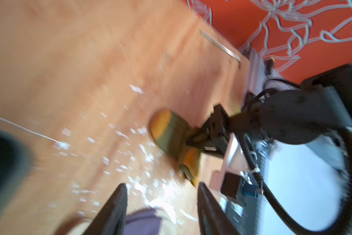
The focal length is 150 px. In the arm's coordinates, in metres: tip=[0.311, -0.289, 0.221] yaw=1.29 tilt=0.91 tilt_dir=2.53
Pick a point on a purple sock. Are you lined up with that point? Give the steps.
Purple sock: pixel (142, 227)
Spot straight below the gripper: (115, 177)
Gap right in the picture ≈ 0.052 m
Gap up in the picture ≈ -0.076 m
Picture right, in the arm's axes = (cos(yaw), sin(yaw)) = (cos(1.29), sin(1.29)) = (0.277, 0.961)
Picture up, in the arm's axes = (-sin(yaw), cos(yaw)) = (-0.961, 0.277)
Move = gap right × picture right + gap up × picture up = 0.052 × (0.277, 0.961) + (-0.076) × (-0.961, 0.277) = (0.087, 0.029) m
Goal = tip + move = (0.311, -0.289) + (0.087, 0.029) = (0.398, -0.260) m
Length of the move = √(0.087² + 0.029²) = 0.092 m
Lined up (within 0.02 m)? 0.092 ≥ 0.02, so no
